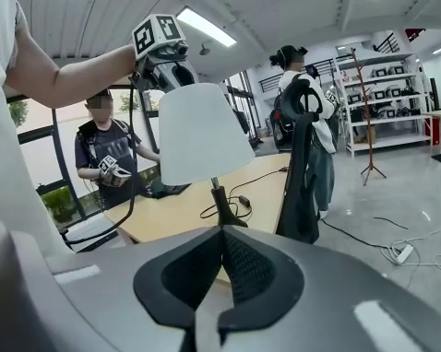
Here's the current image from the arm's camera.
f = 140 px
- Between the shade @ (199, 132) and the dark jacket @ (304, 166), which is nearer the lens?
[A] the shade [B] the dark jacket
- A
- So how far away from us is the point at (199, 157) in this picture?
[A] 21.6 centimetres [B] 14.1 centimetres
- A
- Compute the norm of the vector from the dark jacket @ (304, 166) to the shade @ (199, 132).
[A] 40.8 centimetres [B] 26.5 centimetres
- A
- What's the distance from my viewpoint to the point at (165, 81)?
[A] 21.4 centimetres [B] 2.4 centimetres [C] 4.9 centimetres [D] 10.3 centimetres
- A
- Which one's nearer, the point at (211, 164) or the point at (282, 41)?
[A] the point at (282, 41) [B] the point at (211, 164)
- B
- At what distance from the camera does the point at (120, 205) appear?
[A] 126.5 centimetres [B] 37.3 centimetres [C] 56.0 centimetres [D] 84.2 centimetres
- D
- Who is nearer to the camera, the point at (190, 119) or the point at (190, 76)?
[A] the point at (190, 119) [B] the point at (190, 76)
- A
